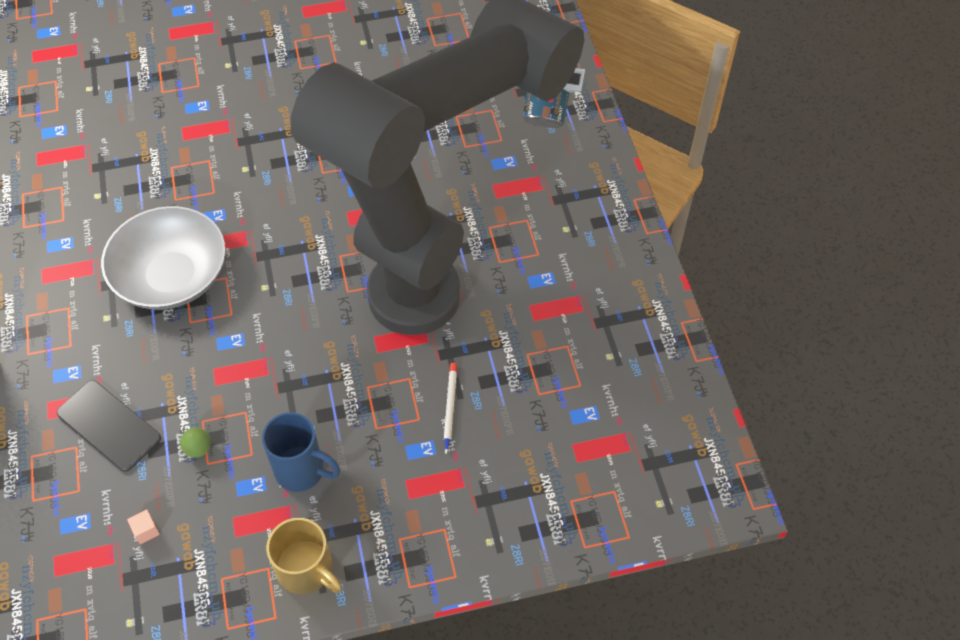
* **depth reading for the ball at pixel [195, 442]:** 1.62 m
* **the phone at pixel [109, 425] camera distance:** 1.67 m
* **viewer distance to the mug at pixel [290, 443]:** 1.64 m
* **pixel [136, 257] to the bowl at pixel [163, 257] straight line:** 0.04 m
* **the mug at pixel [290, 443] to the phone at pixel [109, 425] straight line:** 0.27 m
